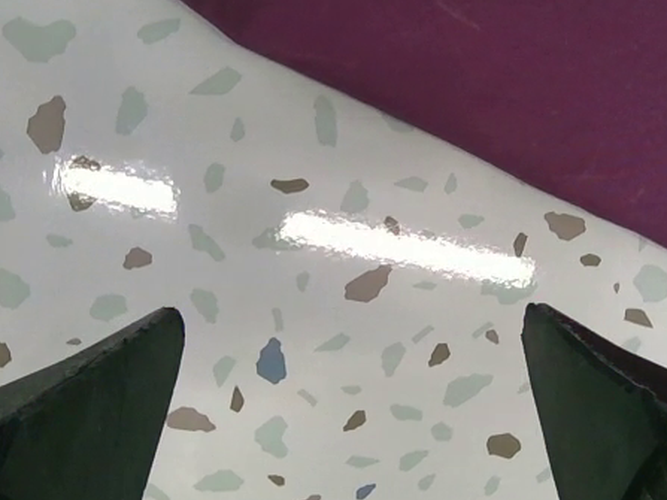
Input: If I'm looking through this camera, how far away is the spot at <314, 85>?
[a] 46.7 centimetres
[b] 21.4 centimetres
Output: [b] 21.4 centimetres
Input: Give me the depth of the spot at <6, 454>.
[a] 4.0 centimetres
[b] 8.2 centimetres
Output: [b] 8.2 centimetres
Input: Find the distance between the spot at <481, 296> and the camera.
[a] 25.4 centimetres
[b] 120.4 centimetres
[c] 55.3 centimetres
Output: [a] 25.4 centimetres
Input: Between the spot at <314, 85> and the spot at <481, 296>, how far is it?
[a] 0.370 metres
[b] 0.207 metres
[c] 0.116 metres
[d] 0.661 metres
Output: [c] 0.116 metres
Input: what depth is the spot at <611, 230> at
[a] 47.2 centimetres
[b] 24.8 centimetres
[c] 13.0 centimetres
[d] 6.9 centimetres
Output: [b] 24.8 centimetres
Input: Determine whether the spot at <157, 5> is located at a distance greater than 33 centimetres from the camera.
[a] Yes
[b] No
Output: [b] No
